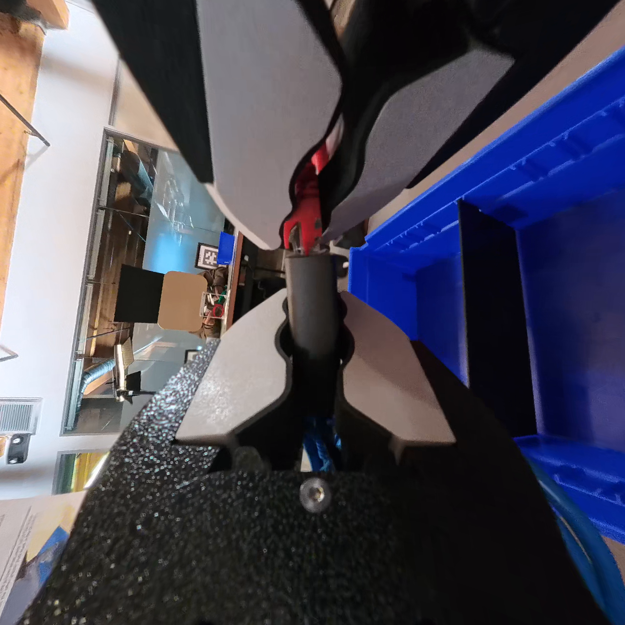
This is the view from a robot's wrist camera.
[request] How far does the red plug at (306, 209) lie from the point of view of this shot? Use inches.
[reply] 3.8 inches, roughly.
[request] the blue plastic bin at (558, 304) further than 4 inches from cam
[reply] yes
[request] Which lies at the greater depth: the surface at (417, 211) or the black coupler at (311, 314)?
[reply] The surface at (417, 211) is farther.
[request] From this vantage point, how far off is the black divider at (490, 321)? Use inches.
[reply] The depth is 8.3 inches.
